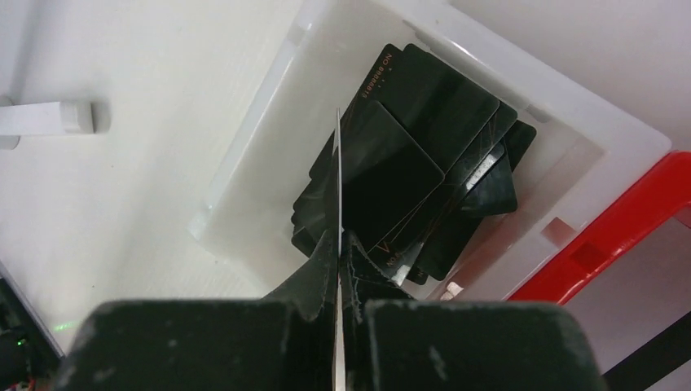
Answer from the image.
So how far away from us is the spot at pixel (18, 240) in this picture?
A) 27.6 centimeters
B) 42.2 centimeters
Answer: B
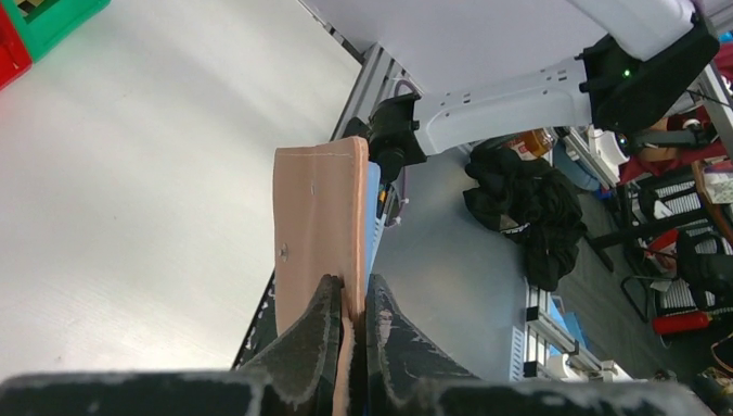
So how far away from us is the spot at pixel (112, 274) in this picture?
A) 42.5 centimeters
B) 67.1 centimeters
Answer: A
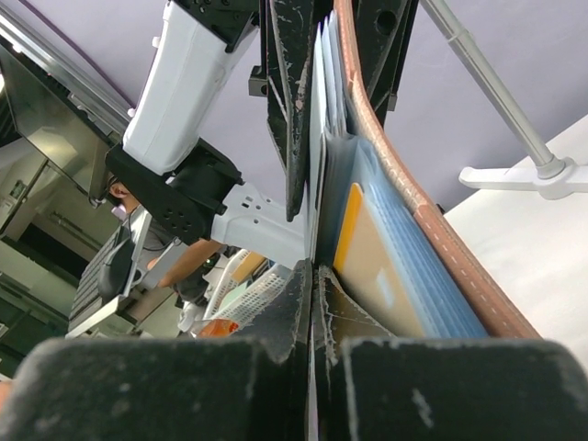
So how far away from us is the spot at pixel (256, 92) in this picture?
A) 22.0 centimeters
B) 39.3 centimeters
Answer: A
